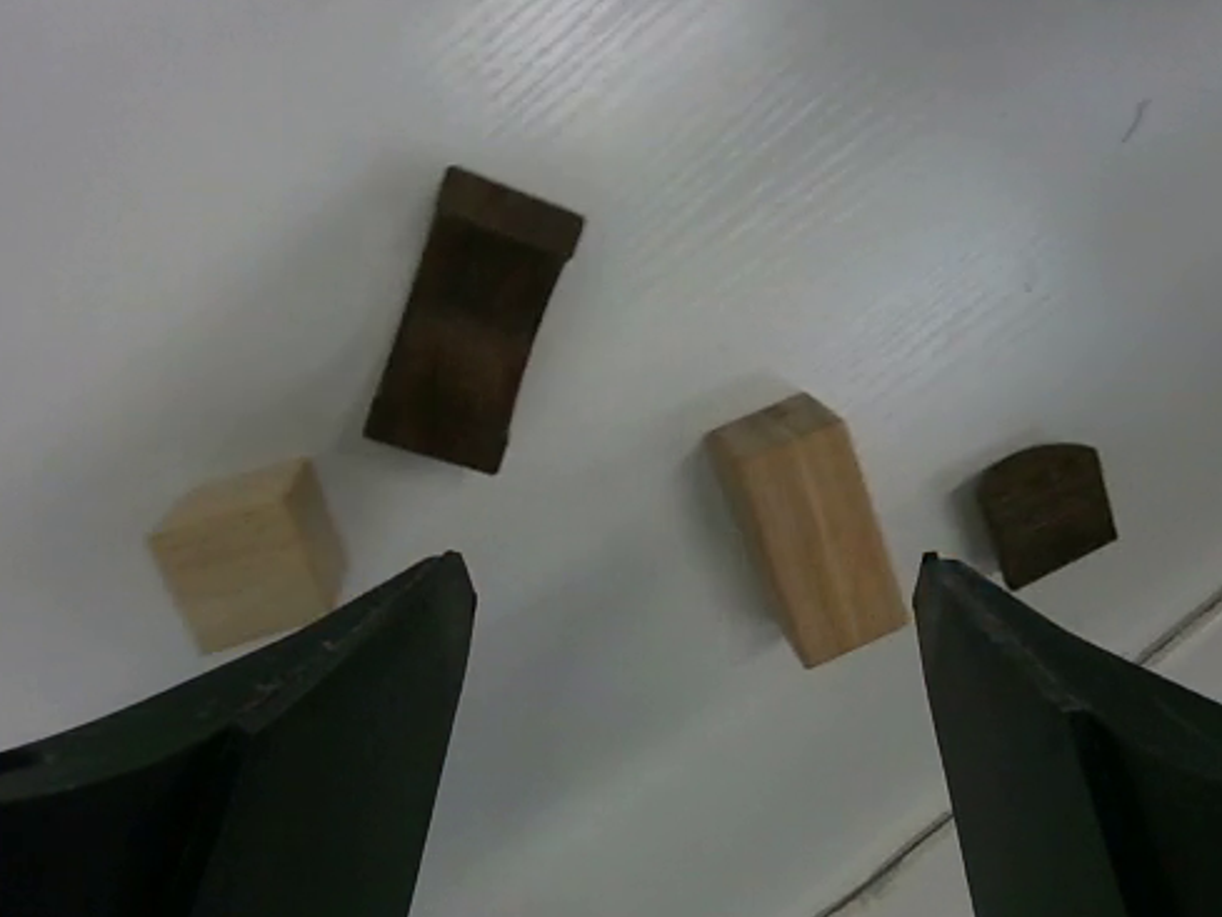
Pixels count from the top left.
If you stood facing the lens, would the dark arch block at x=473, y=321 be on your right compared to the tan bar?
yes
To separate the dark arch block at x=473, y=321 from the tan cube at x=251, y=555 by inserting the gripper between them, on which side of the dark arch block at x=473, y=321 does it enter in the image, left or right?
left
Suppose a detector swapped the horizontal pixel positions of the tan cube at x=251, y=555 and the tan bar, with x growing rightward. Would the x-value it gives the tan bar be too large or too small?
too small
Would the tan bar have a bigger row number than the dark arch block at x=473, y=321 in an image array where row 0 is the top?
yes
